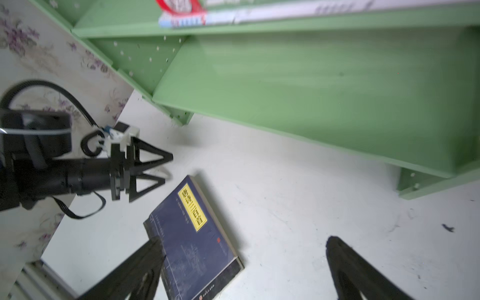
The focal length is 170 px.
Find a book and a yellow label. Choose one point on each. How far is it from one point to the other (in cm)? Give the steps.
Book: pixel (202, 265), depth ≈ 30.7 cm
Yellow label: pixel (192, 207), depth ≈ 35.5 cm
Offset in the image plane ≈ 8.8 cm
Depth offset = 35.5 − 30.7 = 4.8 cm
Straight-line distance = √(offset in the image plane² + depth offset²) = √(8.8² + 4.8²) = 10.0 cm
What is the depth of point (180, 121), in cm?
46.7
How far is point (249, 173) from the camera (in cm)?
36.8
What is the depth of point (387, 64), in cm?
22.2
